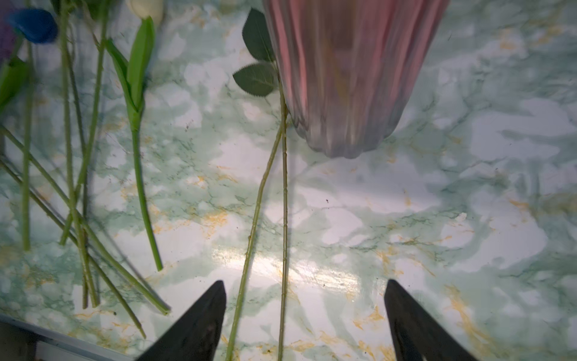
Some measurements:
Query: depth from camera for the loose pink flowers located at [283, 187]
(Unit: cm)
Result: 22.4 centimetres
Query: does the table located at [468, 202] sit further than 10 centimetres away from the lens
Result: Yes
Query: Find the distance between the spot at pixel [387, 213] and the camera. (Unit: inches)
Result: 8.2 inches
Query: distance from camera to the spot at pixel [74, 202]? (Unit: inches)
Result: 9.7 inches
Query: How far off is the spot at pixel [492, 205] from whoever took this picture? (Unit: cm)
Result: 19.5 centimetres
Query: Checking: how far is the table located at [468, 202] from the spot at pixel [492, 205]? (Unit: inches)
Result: 0.8 inches
